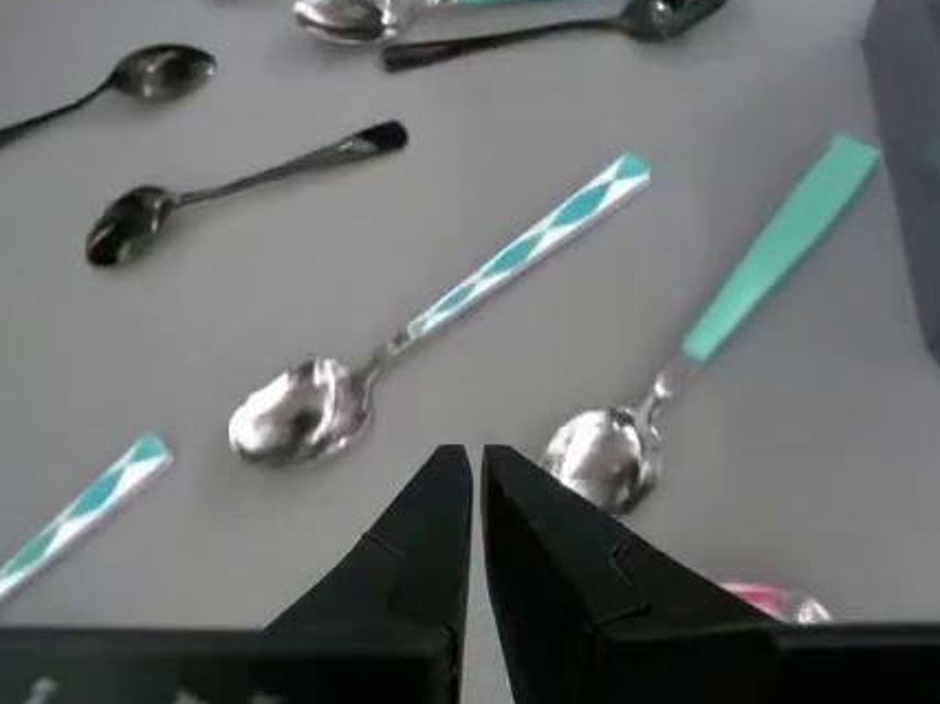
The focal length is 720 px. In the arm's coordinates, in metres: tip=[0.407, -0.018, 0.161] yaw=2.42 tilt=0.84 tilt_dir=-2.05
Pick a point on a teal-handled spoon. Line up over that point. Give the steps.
Teal-handled spoon: pixel (445, 300)
Where the gripper would land: (571, 606)
Offset right in the image ≈ -0.038 m
Offset up in the image ≈ 0.117 m
Image right, in the arm's axes = (cos(yaw), sin(yaw)) = (cos(2.42), sin(2.42)) = (-0.751, 0.661)
Image up, in the arm's axes = (-sin(yaw), cos(yaw)) = (-0.661, -0.751)
Move = offset right × image right + offset up × image up = -0.038 × (-0.751, 0.661) + 0.117 × (-0.661, -0.751) = (-0.049, -0.113) m
New position = tip + move = (0.407, -0.018) + (-0.049, -0.113) = (0.358, -0.131) m
Length of the move = √((-0.049)² + (-0.113)²) = 0.123 m
Lined up before the move (within 0.02 m)? 0.123 ≥ 0.02, so no
